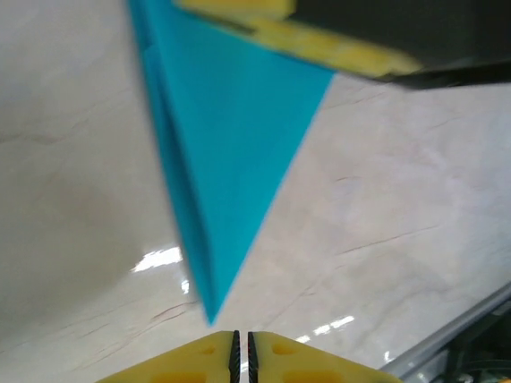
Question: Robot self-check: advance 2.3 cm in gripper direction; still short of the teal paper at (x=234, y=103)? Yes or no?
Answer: Yes.

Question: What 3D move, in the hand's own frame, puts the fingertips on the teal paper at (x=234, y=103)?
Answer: 0.3 cm to the left, 5.5 cm up and 5.4 cm forward.

